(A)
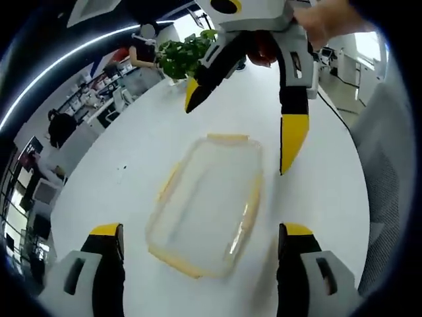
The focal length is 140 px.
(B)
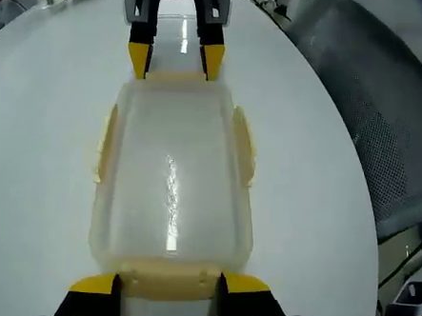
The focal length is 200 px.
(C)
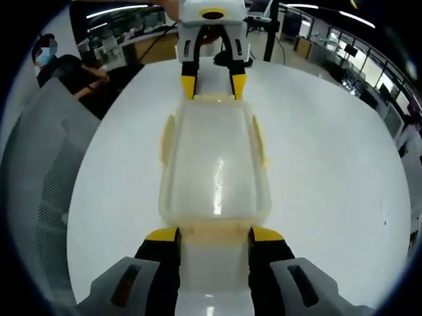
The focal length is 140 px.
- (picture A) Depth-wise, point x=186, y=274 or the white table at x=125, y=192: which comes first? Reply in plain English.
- Comparing point x=186, y=274 and the white table at x=125, y=192, the smaller distance from the camera belongs to point x=186, y=274.
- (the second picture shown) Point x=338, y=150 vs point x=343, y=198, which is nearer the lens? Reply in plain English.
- Depth-wise, of point x=338, y=150 and point x=343, y=198, the nearer is point x=343, y=198.
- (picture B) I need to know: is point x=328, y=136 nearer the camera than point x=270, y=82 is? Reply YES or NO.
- YES
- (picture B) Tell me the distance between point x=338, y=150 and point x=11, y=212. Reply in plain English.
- Straight-line distance, point x=338, y=150 to point x=11, y=212: 33.5 cm.
